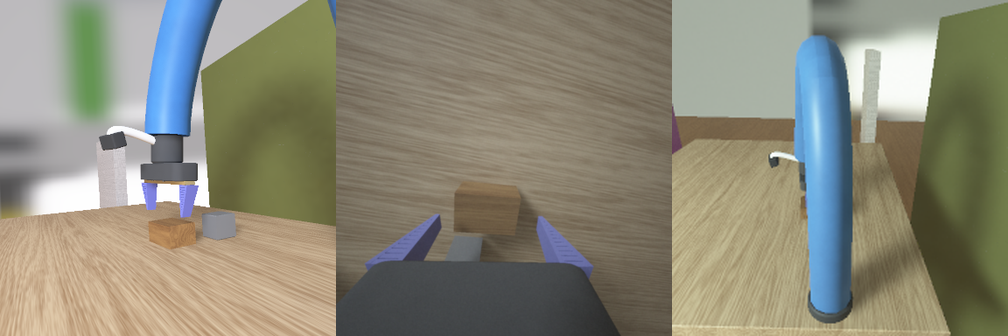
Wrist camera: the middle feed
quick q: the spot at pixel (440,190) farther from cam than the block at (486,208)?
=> Yes
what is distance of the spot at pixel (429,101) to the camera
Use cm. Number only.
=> 14.1
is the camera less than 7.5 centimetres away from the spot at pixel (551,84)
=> No
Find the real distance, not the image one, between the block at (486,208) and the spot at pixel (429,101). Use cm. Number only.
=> 13.6
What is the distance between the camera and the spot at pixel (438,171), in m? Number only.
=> 0.162
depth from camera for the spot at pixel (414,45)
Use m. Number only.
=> 0.127
